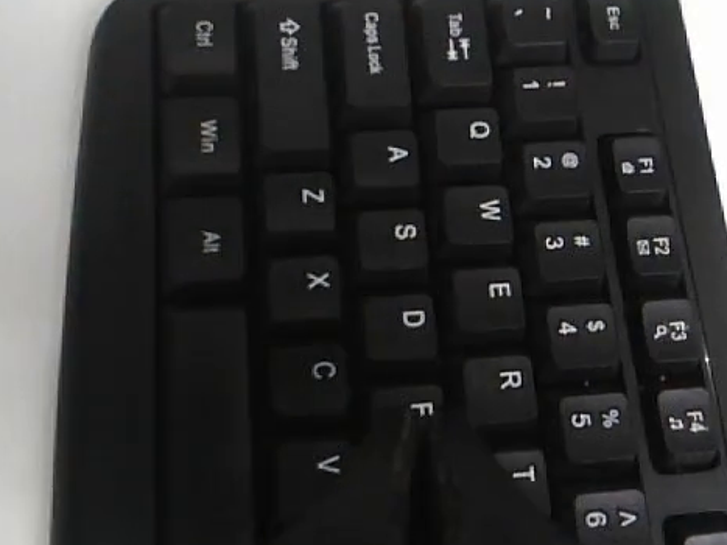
In this image, is the space bar near (206, 483) less than 3 cm from the tips of the fingers? (Y/N)

N

Tell me how to nudge the arm so it's aiming right at the keyboard near (366, 198).

Left by 1.1 cm and up by 3.4 cm

Distance from the jaw tips to the keyboard near (366, 198) along the approach axis?

6.0 cm

